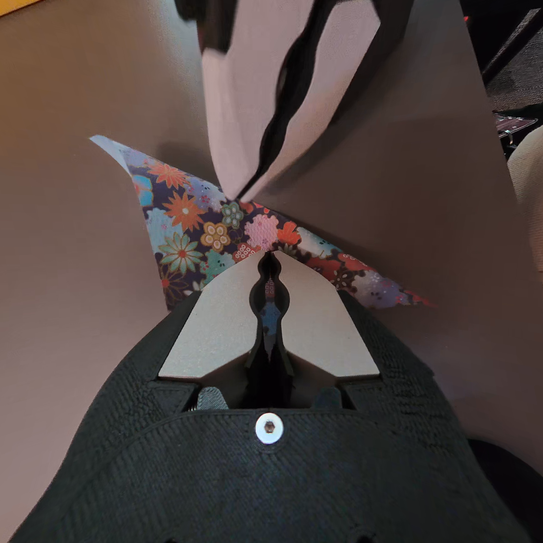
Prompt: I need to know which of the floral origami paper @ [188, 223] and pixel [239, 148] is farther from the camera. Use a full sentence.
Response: Comparing the floral origami paper @ [188, 223] with pixel [239, 148], the object at greater depth is the floral origami paper @ [188, 223].

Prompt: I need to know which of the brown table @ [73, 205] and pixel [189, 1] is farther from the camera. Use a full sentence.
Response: Comparing the brown table @ [73, 205] with pixel [189, 1], the object at greater depth is the brown table @ [73, 205].

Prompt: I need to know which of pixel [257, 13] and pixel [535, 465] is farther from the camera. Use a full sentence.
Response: Comparing pixel [257, 13] with pixel [535, 465], the object at greater depth is pixel [535, 465].

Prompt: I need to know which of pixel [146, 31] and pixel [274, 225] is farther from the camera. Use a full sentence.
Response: Comparing pixel [146, 31] with pixel [274, 225], the object at greater depth is pixel [146, 31].

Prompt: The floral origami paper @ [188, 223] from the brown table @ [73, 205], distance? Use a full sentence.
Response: The floral origami paper @ [188, 223] and the brown table @ [73, 205] sit about 9.5 centimetres from each other.

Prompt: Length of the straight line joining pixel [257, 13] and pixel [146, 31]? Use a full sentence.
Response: As the crow flies, pixel [257, 13] to pixel [146, 31] is 17.4 centimetres.

